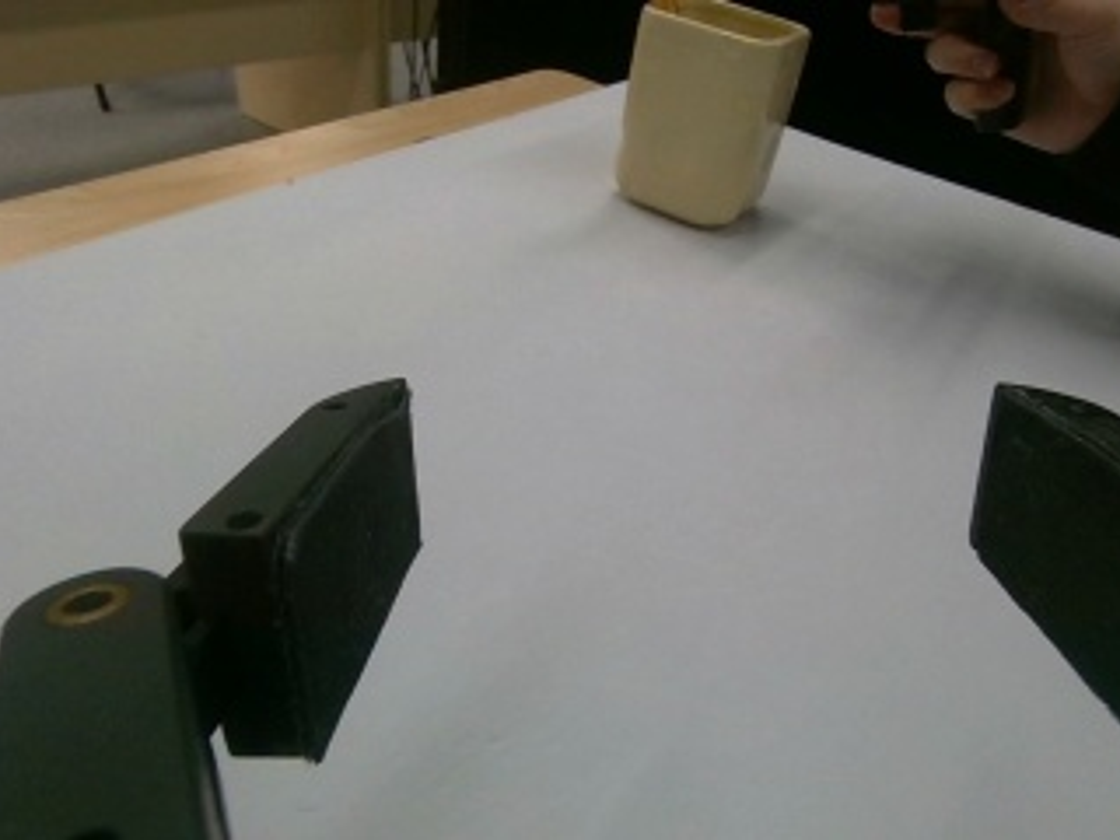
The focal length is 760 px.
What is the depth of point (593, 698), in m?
0.22
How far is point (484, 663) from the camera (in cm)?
21.9
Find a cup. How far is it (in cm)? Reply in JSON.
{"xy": [719, 54], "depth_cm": 40.1}
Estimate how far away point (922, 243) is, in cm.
49.6
